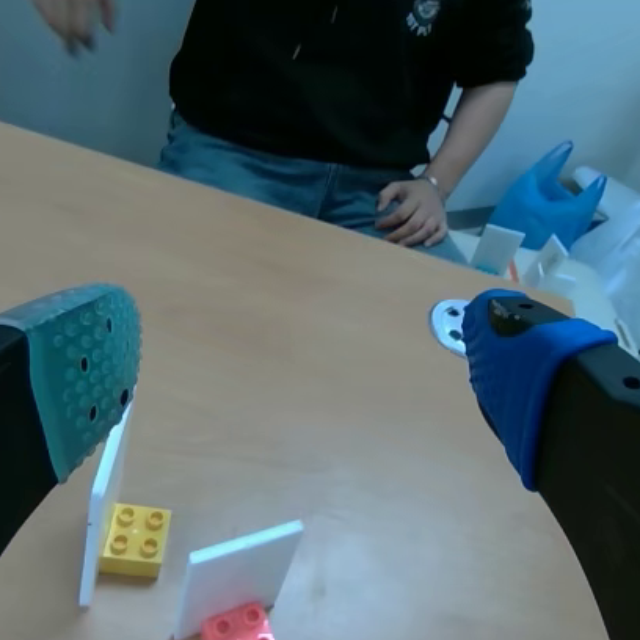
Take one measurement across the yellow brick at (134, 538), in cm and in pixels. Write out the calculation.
True size ≈ 3.7 cm
Edge pixels: (129, 574), (140, 505)
Size in the image = √((140 − 129)² + (574 − 505)²) = 70 px
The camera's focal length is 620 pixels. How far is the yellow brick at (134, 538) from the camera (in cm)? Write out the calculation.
Distance from the camera = focal length × true size ÷ size in the image = 620 × 3.7 ÷ 70 = 32.8 cm
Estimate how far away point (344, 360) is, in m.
0.503
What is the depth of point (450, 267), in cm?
64.0
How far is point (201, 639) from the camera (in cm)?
32.8
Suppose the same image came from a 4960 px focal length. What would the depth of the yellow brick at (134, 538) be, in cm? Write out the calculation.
Distance from the camera = focal length × true size ÷ size in the image = 4960 × 3.7 ÷ 70 = 262.2 cm
